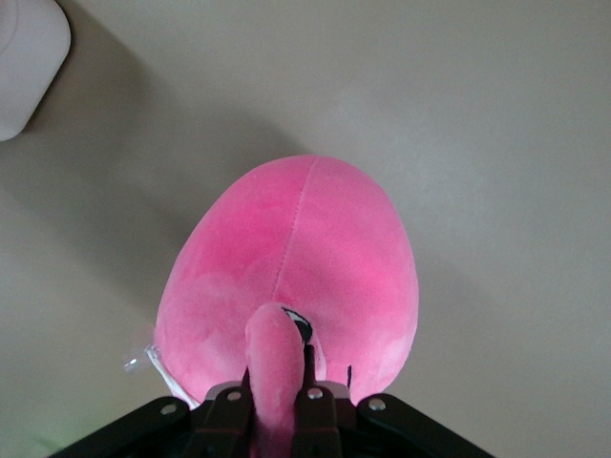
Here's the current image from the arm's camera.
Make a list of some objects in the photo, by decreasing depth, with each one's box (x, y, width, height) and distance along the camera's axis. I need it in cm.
white plastic object: [122, 324, 78, 85], 52.7 cm
white plastic object: [0, 0, 71, 141], 38.2 cm

